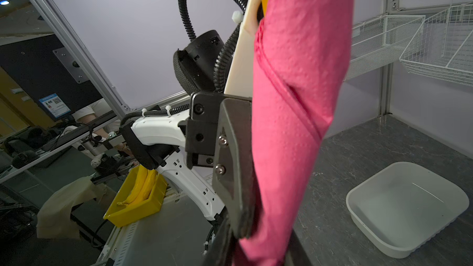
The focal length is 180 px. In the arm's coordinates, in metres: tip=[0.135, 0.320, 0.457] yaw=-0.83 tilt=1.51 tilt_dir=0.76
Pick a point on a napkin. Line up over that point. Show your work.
Napkin: pixel (294, 82)
Spot straight below the gripper: below the picture
Gap right in the picture ≈ 0.035 m
Gap up in the picture ≈ -0.001 m
Picture right, in the arm's axes = (cos(yaw), sin(yaw)) = (cos(-0.83), sin(-0.83)) = (0.675, -0.738)
Picture up, in the arm's axes = (-sin(yaw), cos(yaw)) = (0.738, 0.675)
Move = gap right × picture right + gap up × picture up = 0.035 × (0.675, -0.738) + (-0.001) × (0.738, 0.675) = (0.023, -0.027) m
New position = tip + move = (0.135, 0.320) + (0.023, -0.027) = (0.158, 0.293) m
Length of the move = √(0.023² + (-0.027)²) = 0.035 m
Lined up already (within 0.02 m)? 0.035 ≥ 0.02, so no
